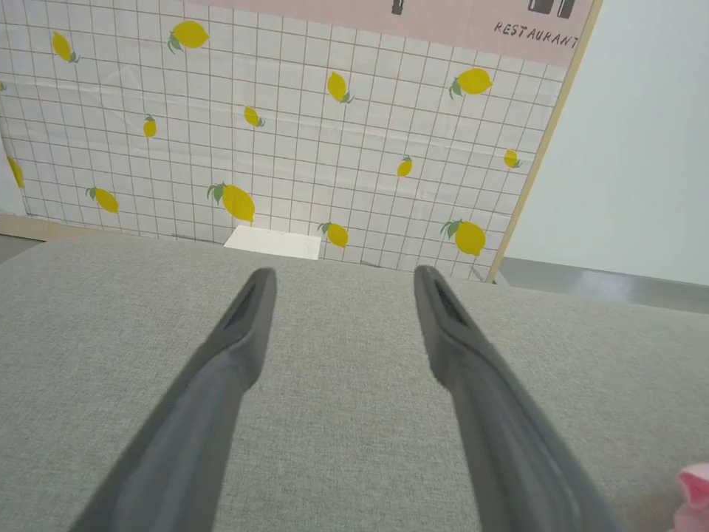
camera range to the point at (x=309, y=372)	0.269 metres
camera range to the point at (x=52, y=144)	0.812 metres
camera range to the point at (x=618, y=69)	0.915 metres
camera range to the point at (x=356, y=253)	0.980 metres
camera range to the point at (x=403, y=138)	0.829 metres
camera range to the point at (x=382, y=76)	0.763 metres
